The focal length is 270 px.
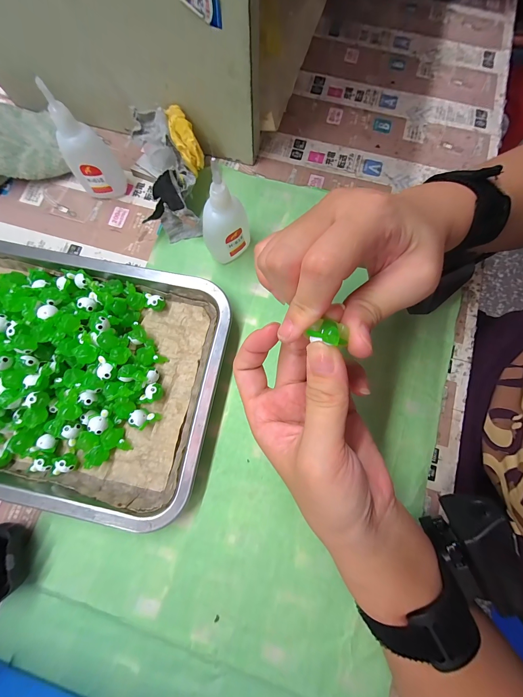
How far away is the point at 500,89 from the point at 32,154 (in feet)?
1.675

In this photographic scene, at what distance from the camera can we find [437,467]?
0.754 ft

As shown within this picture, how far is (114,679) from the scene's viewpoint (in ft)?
0.658

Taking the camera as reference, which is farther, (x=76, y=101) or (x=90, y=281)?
(x=76, y=101)

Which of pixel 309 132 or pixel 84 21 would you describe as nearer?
pixel 84 21

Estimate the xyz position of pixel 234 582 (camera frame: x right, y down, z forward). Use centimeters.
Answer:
(-2.1, 18.5, 21.2)

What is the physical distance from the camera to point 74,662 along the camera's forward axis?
0.203 m

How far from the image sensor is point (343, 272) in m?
0.111

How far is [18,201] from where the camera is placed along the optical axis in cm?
28.6

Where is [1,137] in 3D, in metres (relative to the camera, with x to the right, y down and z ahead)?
(-0.263, -0.213, 0.273)

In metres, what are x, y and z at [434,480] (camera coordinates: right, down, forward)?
(0.146, 0.112, 0.228)

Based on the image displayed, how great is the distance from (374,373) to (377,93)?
1.057 ft

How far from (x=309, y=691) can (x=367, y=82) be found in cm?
57.8

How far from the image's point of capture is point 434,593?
0.147m

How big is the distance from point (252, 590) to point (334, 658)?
7.8 cm

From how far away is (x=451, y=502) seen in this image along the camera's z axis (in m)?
0.178

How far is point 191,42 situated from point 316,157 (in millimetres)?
147

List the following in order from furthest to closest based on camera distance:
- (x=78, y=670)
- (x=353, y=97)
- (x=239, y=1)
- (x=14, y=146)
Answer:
(x=353, y=97)
(x=14, y=146)
(x=78, y=670)
(x=239, y=1)

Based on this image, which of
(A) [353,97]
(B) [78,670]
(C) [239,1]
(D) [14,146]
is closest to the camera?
(C) [239,1]

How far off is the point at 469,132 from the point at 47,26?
16.24 inches

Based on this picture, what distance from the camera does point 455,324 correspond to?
0.836ft

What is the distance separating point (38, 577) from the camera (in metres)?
0.212

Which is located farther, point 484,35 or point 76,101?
point 484,35
